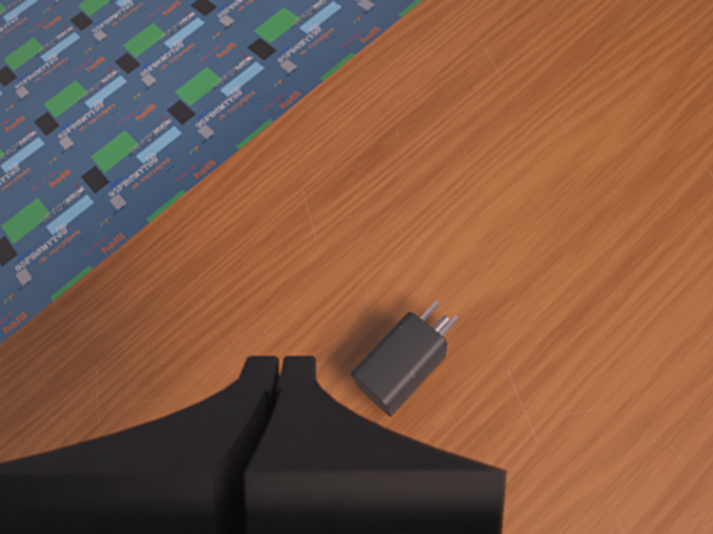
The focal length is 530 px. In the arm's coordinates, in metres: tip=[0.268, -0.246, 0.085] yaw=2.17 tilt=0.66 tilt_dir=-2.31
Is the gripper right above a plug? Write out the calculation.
Plug: pixel (402, 359)
Going straight down, the gripper lands at: (362, 462)
Error right in the picture ≈ 0.025 m
Error up in the picture ≈ 0.045 m
Picture right, in the arm's axes = (cos(yaw), sin(yaw)) = (cos(2.17), sin(2.17)) = (-0.564, 0.826)
Picture up, in the arm's axes = (-sin(yaw), cos(yaw)) = (-0.826, -0.564)
Move = error right · picture right + error up · picture up = 0.025 · (-0.564, 0.826) + 0.045 · (-0.826, -0.564) = (-0.051, -0.005) m
New position = tip + move = (0.268, -0.246) + (-0.051, -0.005) = (0.217, -0.251) m
Distance to move = √((-0.051)² + (-0.005)²) = 0.051 m
Lined up (within 0.02 m)? 0.051 ≥ 0.02, so no
